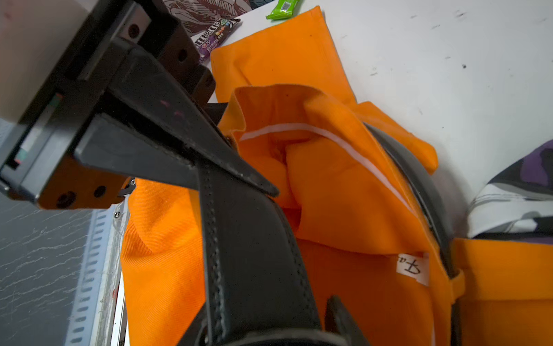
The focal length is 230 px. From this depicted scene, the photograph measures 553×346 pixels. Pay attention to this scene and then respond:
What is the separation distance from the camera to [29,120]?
90 mm

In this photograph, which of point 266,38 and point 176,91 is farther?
point 266,38

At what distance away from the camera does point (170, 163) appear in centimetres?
9.5

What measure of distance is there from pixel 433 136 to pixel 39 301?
571 mm

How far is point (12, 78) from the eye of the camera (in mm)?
81

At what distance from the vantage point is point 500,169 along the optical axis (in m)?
0.244

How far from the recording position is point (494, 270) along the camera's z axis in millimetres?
160

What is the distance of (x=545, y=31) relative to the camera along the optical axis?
0.987ft

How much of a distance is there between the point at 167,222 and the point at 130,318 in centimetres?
8.5

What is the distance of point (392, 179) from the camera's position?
0.179m

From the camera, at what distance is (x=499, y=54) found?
11.95 inches

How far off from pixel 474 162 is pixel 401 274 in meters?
0.157

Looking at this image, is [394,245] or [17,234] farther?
[17,234]

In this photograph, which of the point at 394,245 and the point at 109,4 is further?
the point at 394,245

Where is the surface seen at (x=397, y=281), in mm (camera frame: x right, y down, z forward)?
(100, 84, 192)

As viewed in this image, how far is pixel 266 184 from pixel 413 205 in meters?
0.115

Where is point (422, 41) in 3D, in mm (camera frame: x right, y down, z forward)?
(215, -180, 345)

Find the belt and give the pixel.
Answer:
(252, 265)
